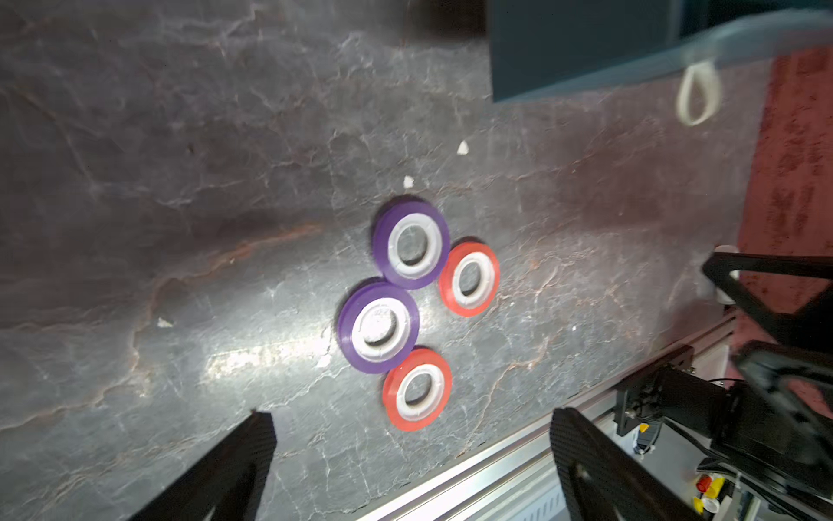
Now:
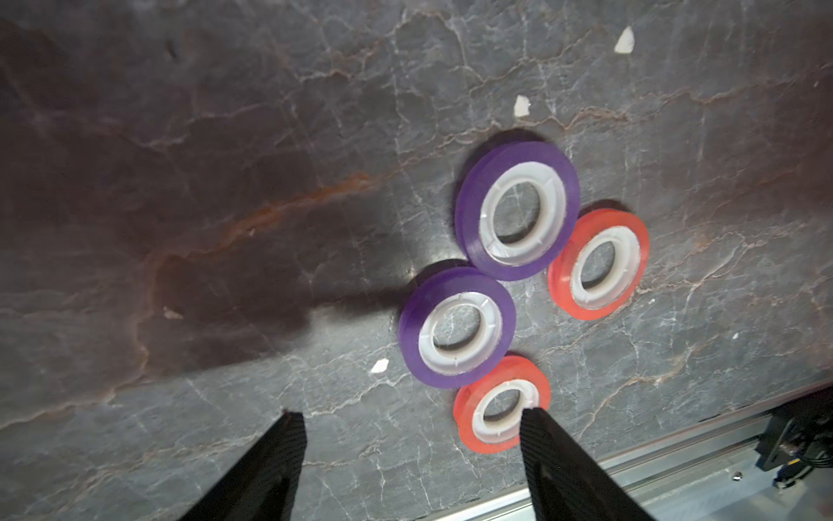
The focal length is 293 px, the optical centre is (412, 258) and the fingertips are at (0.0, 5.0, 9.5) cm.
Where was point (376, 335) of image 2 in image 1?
[321, 335]
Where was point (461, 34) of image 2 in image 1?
[368, 143]
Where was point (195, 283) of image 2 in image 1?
[186, 298]
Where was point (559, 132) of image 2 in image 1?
[432, 196]
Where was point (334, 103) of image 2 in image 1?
[292, 179]
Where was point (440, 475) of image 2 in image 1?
[376, 460]
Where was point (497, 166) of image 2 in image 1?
[396, 215]
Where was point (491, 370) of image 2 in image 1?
[406, 357]
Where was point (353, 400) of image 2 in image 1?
[303, 392]
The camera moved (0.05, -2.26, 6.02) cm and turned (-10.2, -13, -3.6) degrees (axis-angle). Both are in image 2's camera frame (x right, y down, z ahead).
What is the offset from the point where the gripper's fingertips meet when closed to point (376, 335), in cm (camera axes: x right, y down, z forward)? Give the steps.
Match in image 1: (321, 335)
Lens distortion: small
With the camera's turn undone = (321, 335) rotated by (10.2, 13, 3.6) degrees = (389, 276)
Shift in y = 276 − 335 = -59 px
Pixels from centre = 276 − 258 = 18 px
Depth = (focal length × move down − pixels from centre × move ahead) / shift = (293 × (-2.26) − 18 × 6.02) / (-59) = (-662.18 − 108.36) / (-59) = -770.54 / (-59) = 13.1 cm
Right of the camera ≈ -1.6 cm
Down from the camera ≈ 3.2 cm
Offset = (right, down, depth) − fingertips = (-1.6, 3.2, 13.1) − (0.0, 5.0, 9.5) = (-1.6, -1.8, 3.6) cm
Between the fingers? no
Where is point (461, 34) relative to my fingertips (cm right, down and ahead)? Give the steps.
Match in image 1: (368, 143)
Lens distortion: small
With the camera's turn undone = (368, 143) rotated by (10.2, 13, 3.6) degrees = (444, 78)
Shift in y = 78 − 34 = 44 px
Pixels from centre = 78 − 258 = -180 px
Depth = (focal length × move down − pixels from centre × move ahead) / shift = (293 × (-2.26) − (-180) × 6.02) / 44 = (-662.18 − (-1083.6)) / 44 = 421.42 / 44 = 9.6 cm
Right of the camera ≈ 1.6 cm
Down from the camera ≈ -6.9 cm
Offset = (right, down, depth) − fingertips = (1.6, -6.9, 9.6) − (0.0, 5.0, 9.5) = (1.6, -11.9, 0.1) cm
Between the fingers? no
